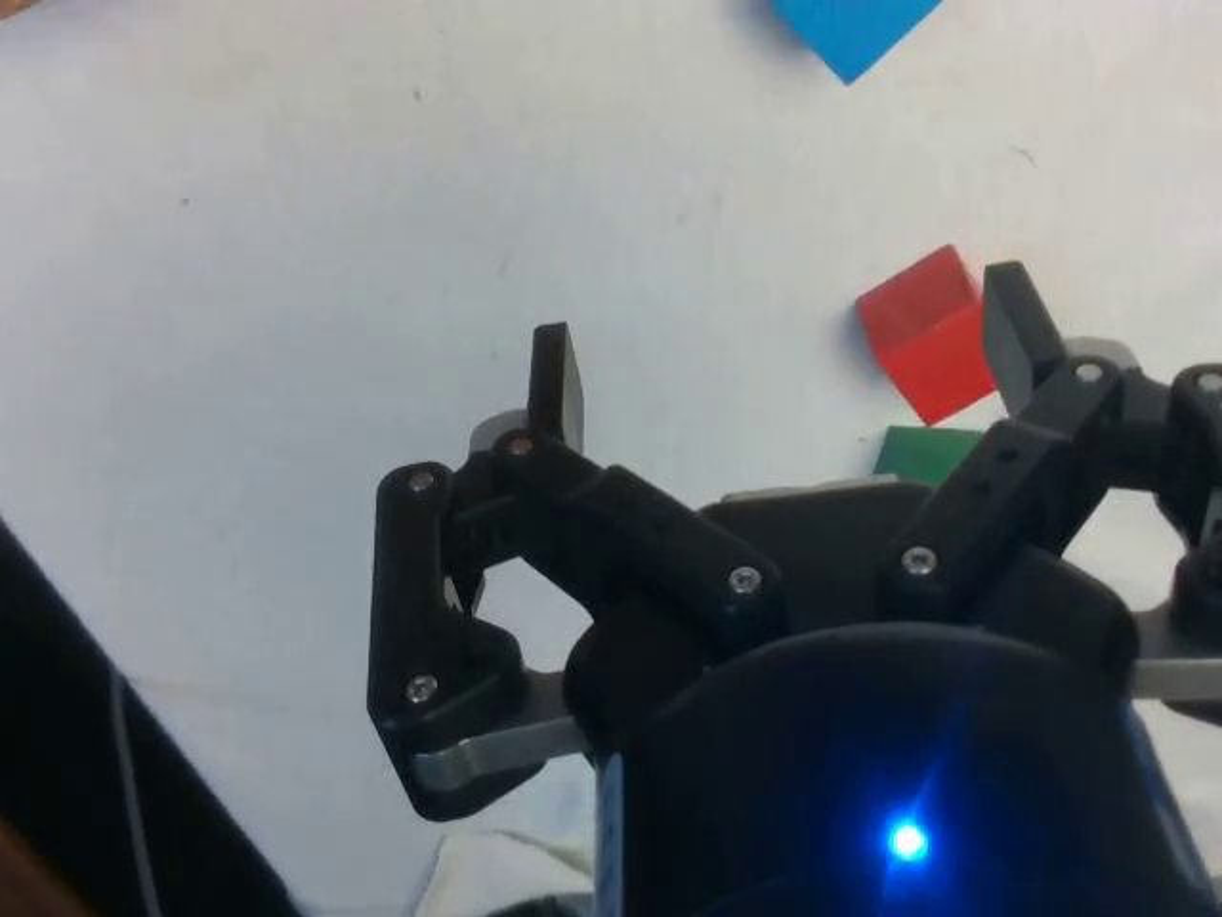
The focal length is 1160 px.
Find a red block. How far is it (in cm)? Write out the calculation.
Pixel: (923, 316)
Endpoints: (897, 274), (974, 401)
Span in the image = √((974 − 897)² + (401 − 274)²) = 149 px
Real span ≈ 6.7 cm
Depth = focal length × real span / span in the image = 1160 × 6.7 / 149 = 52.2 cm
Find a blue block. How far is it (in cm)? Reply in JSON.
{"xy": [850, 33], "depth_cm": 41.0}
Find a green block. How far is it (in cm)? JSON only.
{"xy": [919, 453], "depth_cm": 57.8}
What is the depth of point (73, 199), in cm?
50.0
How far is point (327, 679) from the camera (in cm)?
70.7
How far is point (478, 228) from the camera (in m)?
0.51
